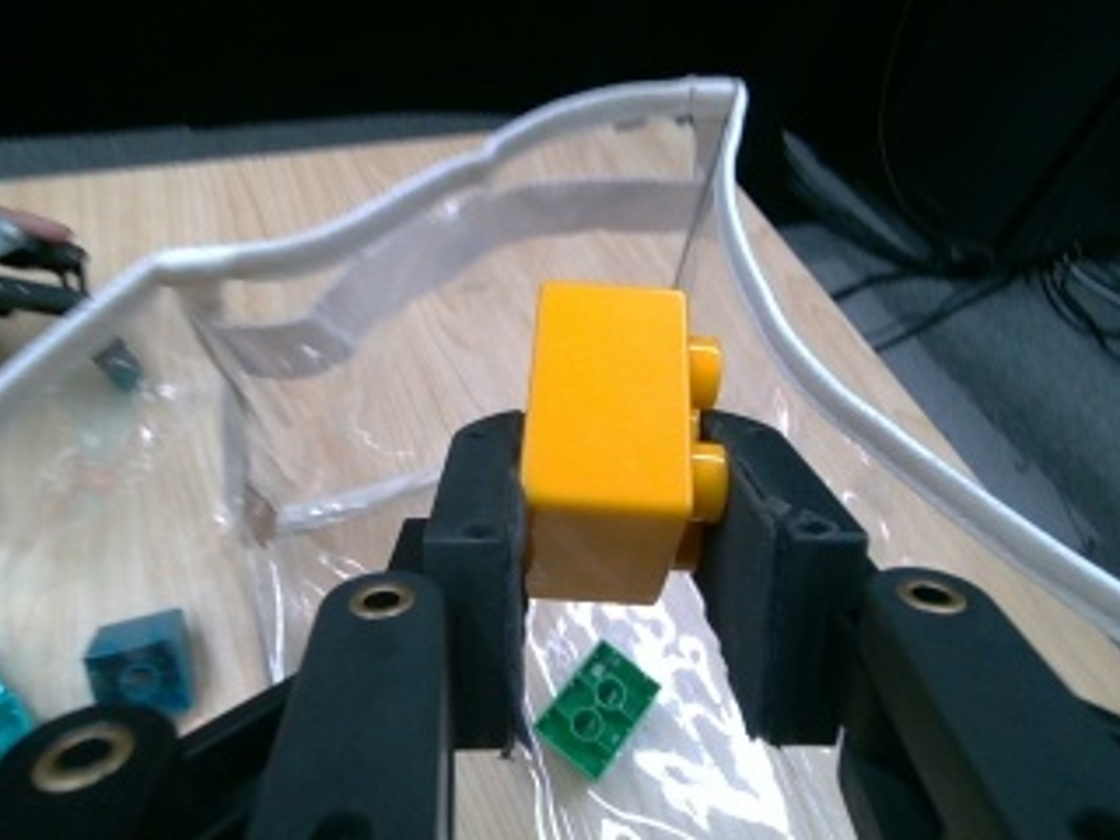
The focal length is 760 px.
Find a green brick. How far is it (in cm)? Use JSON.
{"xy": [596, 705], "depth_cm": 29.8}
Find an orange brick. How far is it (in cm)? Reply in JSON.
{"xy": [610, 439], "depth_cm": 9.0}
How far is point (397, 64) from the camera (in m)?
1.083
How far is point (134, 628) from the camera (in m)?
0.294
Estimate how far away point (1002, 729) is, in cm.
5.3
